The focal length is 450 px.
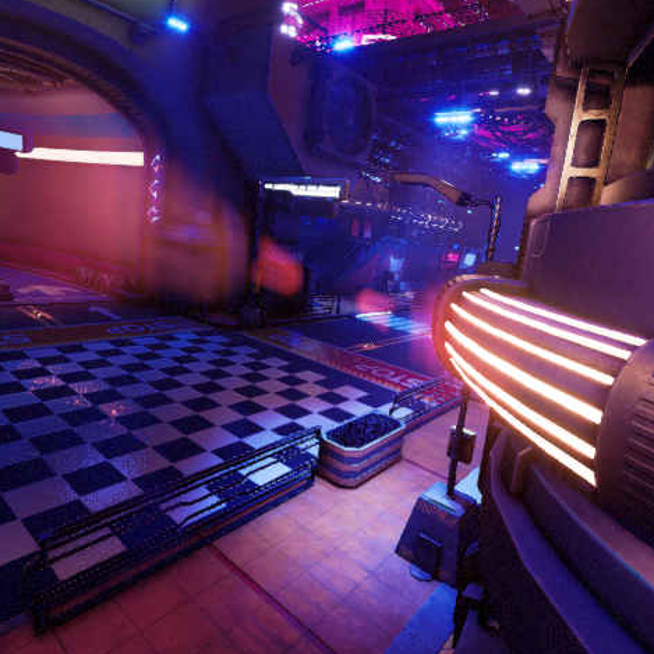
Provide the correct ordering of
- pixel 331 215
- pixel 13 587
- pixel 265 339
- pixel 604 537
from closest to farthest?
pixel 604 537 → pixel 13 587 → pixel 331 215 → pixel 265 339

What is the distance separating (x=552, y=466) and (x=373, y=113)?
23549mm

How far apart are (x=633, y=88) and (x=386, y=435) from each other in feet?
25.0

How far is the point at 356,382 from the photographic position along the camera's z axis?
639 inches

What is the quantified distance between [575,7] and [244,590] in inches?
301

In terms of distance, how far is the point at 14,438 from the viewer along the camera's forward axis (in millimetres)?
9921

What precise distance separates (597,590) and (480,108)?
7.95m

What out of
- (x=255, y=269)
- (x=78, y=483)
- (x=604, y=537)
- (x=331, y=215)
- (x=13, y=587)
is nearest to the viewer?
(x=604, y=537)

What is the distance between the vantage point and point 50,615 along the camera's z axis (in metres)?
5.80

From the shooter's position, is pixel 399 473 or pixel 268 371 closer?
pixel 399 473

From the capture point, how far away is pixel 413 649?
591 centimetres

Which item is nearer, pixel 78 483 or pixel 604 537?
pixel 604 537

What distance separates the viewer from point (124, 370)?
14.6 metres

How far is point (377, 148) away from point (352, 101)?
7690mm

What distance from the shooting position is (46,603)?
18.1ft

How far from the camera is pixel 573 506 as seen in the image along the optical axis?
10.3 ft

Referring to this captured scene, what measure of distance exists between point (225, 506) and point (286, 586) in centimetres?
231

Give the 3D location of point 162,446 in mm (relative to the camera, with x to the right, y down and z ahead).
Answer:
(-3685, 2641, 10317)

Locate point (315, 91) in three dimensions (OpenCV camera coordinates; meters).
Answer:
(-0.52, -11.11, 20.12)

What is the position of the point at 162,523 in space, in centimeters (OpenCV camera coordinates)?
(-278, 329, 790)

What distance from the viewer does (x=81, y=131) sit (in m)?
28.3

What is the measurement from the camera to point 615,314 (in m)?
2.40
